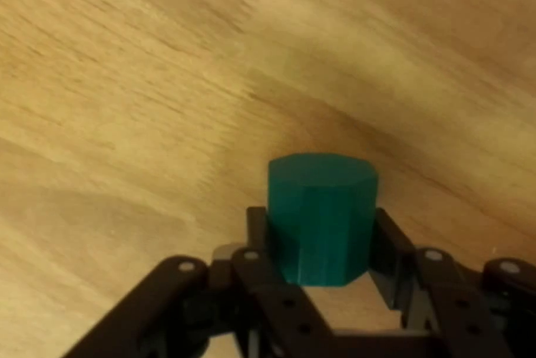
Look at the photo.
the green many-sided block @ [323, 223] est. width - 4cm
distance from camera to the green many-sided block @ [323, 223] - 14cm
